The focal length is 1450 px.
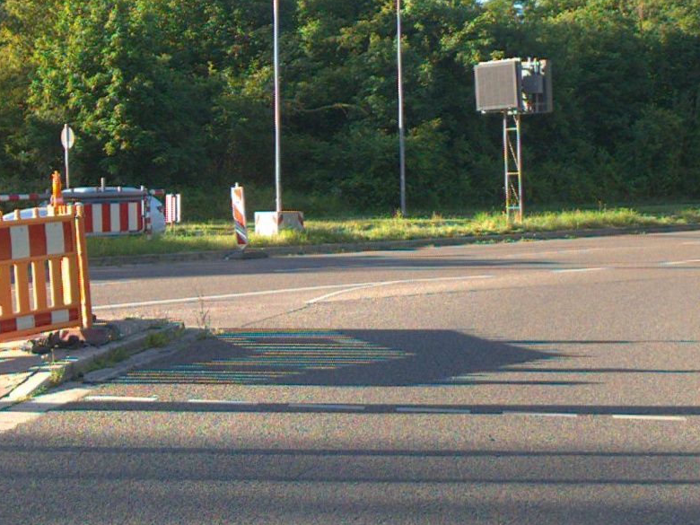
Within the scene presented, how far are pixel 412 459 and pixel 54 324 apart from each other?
4829 millimetres

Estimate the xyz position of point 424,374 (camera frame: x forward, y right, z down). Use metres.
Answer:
(11.35, 0.57, 0.82)

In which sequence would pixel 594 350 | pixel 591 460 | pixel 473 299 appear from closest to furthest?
pixel 591 460, pixel 594 350, pixel 473 299

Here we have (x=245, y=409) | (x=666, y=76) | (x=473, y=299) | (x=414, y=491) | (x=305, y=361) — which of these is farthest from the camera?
(x=666, y=76)

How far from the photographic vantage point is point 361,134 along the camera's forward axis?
61.3 metres

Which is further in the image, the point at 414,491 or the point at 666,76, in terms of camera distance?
the point at 666,76

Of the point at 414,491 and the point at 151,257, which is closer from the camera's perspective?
the point at 414,491

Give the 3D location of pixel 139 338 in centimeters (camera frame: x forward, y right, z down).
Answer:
(1233, -179, 62)

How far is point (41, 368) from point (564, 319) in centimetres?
649

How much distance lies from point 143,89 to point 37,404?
45.8 m

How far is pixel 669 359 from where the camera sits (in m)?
12.4

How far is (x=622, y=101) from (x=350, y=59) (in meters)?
16.2

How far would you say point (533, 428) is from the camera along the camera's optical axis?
9055mm

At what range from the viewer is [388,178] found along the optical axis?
198ft

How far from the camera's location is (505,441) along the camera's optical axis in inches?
340

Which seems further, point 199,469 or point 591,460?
point 591,460

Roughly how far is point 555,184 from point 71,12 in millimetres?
24165

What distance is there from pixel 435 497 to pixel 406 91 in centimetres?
5645

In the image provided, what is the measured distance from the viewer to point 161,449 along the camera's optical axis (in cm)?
820

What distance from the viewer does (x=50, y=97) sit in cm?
5603

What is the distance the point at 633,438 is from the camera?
8834mm

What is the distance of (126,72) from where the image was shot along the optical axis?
179 feet

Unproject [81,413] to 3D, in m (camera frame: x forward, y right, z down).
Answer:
(9.20, -1.72, 0.92)
